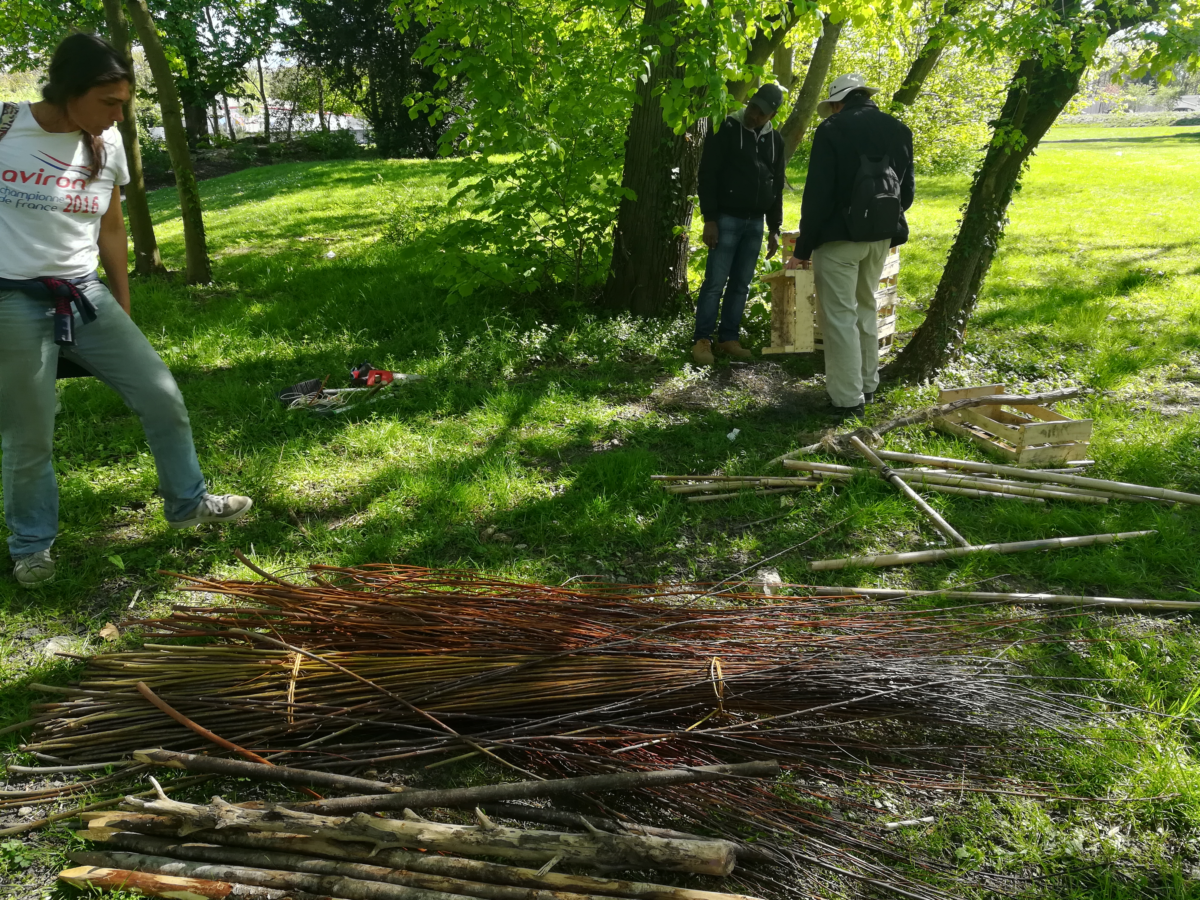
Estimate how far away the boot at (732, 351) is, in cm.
623.1
